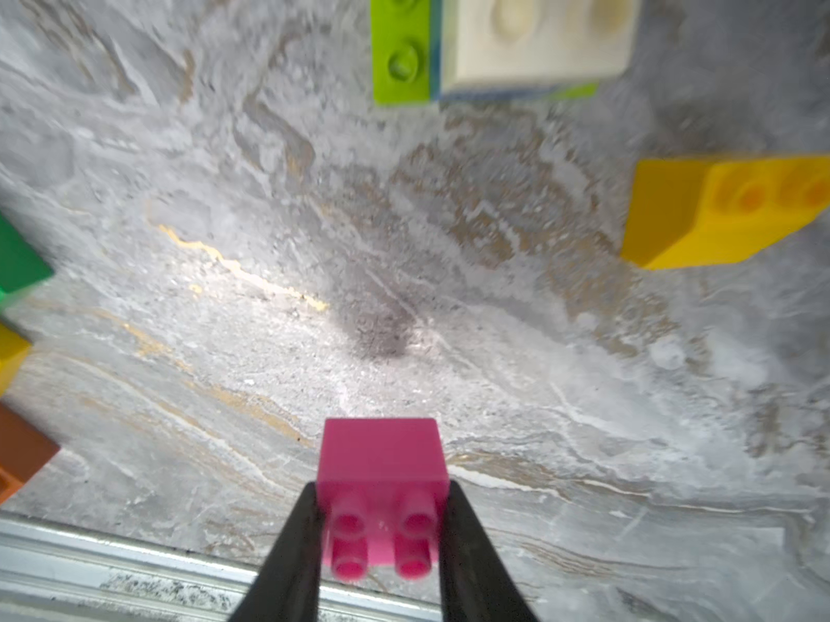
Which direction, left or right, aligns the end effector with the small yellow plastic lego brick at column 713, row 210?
right
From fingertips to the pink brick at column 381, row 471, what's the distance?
~1.8 centimetres
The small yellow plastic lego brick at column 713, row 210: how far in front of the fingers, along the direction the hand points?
~3.2 centimetres
